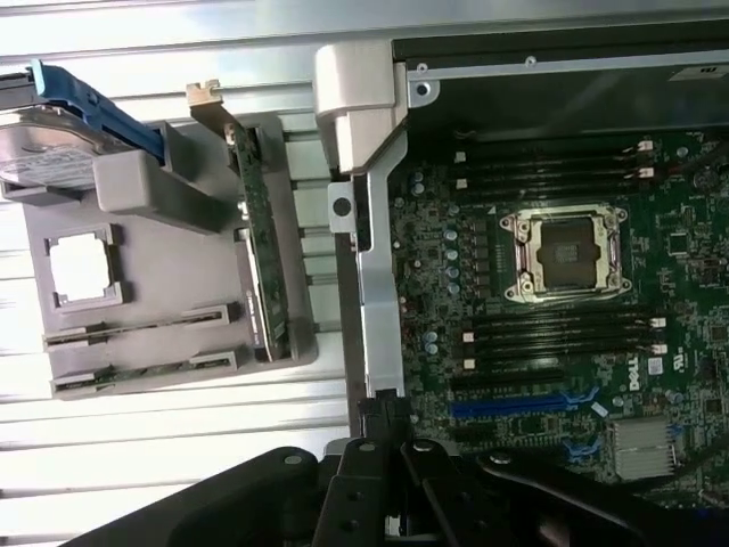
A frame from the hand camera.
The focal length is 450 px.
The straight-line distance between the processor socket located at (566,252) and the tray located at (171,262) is 32 cm.
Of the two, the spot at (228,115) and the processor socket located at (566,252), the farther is the processor socket located at (566,252).
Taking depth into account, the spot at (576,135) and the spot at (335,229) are 24 cm apart.
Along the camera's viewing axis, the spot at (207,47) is 37 cm out.
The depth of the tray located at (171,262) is 36 cm.
